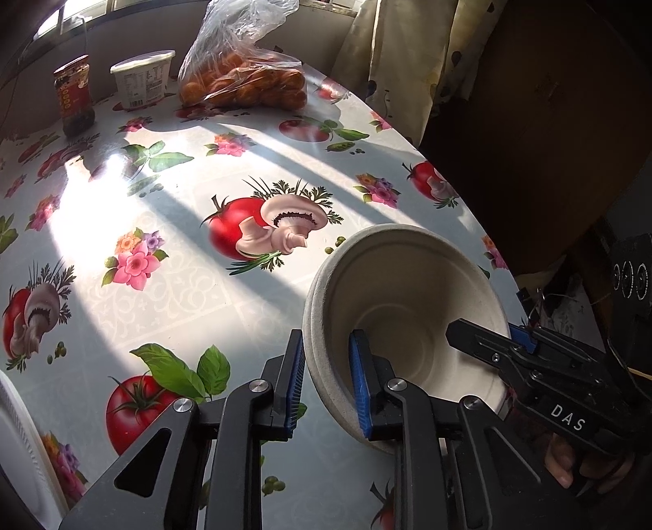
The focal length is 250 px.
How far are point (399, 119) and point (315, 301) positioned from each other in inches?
20.76

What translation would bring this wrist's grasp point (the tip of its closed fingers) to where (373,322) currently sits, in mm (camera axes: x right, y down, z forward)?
(31, -4, 23)

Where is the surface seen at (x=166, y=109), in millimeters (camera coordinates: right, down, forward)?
(-242, -253, 265)

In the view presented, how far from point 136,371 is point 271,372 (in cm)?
10.3

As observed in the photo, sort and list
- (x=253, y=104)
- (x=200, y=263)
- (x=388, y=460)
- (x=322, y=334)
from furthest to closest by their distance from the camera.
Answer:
1. (x=253, y=104)
2. (x=200, y=263)
3. (x=388, y=460)
4. (x=322, y=334)

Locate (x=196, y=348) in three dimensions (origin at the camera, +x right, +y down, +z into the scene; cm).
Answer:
(-7.9, 4.6, 13.5)

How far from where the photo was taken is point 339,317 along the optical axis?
0.133m

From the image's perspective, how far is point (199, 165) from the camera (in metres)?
0.214

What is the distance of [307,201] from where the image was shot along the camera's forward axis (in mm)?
223

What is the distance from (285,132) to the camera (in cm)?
28.2

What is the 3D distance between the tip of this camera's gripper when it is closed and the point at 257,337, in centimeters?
4.6

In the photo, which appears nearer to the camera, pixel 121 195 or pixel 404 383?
pixel 404 383

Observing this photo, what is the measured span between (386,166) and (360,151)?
1.60 inches

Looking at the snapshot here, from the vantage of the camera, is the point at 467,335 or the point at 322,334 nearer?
the point at 322,334

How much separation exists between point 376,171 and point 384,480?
310mm

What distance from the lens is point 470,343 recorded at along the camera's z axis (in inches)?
5.07

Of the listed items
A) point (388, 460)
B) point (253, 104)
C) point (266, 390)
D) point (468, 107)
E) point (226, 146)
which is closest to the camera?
point (266, 390)

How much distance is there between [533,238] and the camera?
2.180ft

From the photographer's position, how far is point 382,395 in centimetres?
7.5

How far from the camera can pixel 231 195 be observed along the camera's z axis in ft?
0.670

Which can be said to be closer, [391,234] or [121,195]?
[391,234]

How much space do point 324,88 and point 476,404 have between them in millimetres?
486

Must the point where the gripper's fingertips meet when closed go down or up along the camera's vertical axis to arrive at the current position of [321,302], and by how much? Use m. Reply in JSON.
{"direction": "up", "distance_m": 0.023}

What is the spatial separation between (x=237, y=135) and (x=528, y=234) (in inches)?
37.13

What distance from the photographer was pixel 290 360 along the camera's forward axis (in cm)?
9.3

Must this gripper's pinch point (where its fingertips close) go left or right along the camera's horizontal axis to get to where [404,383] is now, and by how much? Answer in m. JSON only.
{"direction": "right", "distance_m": 0.028}

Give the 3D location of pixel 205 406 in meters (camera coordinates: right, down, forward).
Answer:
(-0.040, 0.044, 0.068)
